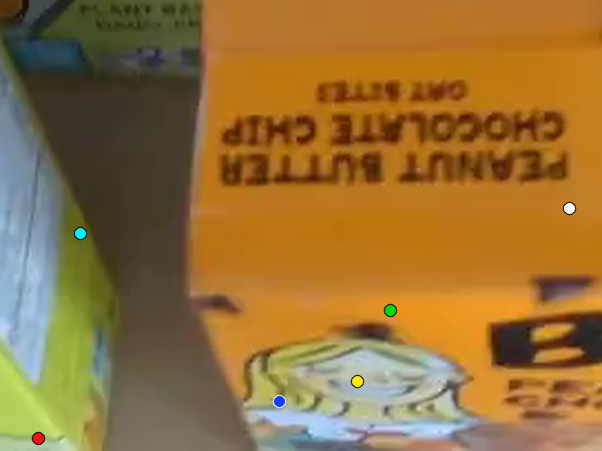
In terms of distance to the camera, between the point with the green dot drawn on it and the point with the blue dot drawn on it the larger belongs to the point with the blue dot drawn on it.
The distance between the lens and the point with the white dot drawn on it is 17.9 cm.
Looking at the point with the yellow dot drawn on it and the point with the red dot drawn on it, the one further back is the point with the red dot drawn on it.
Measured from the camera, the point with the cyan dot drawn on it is 28.5 cm away.
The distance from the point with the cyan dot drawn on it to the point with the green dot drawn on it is 11.8 cm.
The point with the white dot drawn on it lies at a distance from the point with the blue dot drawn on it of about 8.0 cm.
